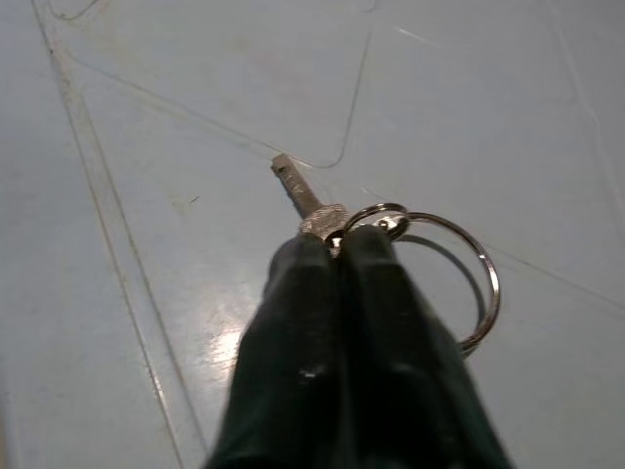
Point <274, 50> sits 15.8 cm from the camera.
Comparing point <184, 49> and point <137, 301>, the more distant object is point <184, 49>.
Relative to the camera, point <110, 32> sits at a depth of 14.3 cm.
The camera depth at point <354, 83> is 15.6 cm.
The estimated depth of point <497, 167> from the camera is 14.4 cm.
The camera sees point <52, 52> at a depth of 13.0 cm.
The 3D distance between point <137, 301> and point <354, 83> comes to 11.4 cm.
